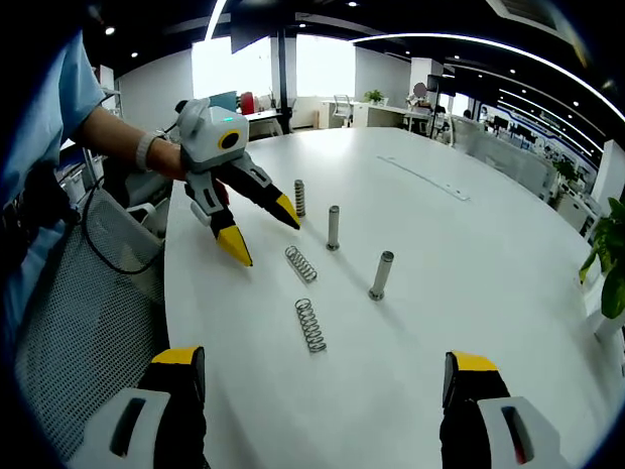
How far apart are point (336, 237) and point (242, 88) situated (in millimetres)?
4259

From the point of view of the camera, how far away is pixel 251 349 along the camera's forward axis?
0.552 feet

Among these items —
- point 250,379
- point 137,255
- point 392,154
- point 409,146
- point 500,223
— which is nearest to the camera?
point 250,379

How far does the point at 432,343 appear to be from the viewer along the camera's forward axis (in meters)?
0.163

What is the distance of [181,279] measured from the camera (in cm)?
23.3

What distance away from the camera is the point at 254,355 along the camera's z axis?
6.45 inches

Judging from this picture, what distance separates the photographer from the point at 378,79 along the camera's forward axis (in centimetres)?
381.1

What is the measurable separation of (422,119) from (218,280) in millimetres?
4194

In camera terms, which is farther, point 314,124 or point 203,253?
point 314,124

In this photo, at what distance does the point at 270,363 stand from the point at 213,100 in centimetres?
247.5

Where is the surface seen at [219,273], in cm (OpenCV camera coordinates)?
(-11.5, 4.7, 24.3)

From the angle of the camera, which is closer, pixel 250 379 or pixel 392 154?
pixel 250 379

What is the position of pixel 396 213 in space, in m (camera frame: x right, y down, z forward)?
(0.142, -0.037, 0.342)

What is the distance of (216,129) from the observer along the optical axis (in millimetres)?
183

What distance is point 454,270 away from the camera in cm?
23.4

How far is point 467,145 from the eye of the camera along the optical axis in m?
0.826

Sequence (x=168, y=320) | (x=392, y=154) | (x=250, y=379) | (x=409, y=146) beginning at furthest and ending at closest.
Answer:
1. (x=409, y=146)
2. (x=392, y=154)
3. (x=168, y=320)
4. (x=250, y=379)

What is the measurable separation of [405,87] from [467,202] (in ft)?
17.735

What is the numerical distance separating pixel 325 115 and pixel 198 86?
2.675 meters

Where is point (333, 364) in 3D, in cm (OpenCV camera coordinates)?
(1.7, 11.0, 15.7)

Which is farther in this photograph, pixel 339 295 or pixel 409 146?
pixel 409 146

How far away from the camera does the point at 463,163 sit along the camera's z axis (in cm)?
64.1

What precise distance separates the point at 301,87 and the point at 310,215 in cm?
454.2
